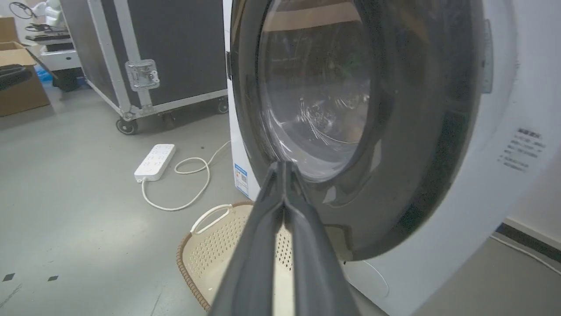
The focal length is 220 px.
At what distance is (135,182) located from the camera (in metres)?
0.841

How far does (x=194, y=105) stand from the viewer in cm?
154.2

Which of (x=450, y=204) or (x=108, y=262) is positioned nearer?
(x=450, y=204)

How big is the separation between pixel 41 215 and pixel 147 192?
1.089 ft

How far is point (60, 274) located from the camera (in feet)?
1.737

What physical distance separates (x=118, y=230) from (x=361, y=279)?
71.3 centimetres

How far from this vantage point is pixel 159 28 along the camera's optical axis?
2.989 ft

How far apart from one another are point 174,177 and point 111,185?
23.0 cm

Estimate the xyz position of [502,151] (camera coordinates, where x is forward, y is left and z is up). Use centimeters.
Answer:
(23.9, -25.8, 0.6)

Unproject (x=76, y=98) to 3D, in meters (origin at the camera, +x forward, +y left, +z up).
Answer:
(1.591, 1.572, 0.452)

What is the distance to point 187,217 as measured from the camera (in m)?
0.712

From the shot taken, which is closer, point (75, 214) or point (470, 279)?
point (470, 279)

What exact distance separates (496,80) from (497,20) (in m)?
0.063

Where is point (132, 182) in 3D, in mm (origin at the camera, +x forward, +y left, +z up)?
(840, 586, -102)

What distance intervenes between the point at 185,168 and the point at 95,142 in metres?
0.564

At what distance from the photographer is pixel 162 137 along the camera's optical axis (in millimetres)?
1140

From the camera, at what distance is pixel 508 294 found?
1.771 feet

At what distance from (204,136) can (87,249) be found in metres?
0.702

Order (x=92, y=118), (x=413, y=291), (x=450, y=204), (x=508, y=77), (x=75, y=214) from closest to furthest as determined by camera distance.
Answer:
(x=508, y=77), (x=450, y=204), (x=413, y=291), (x=75, y=214), (x=92, y=118)

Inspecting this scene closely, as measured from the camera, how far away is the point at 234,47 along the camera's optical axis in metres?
0.460

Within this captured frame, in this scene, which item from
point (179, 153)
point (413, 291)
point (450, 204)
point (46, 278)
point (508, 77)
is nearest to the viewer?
point (508, 77)

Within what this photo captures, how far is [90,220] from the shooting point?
677 millimetres
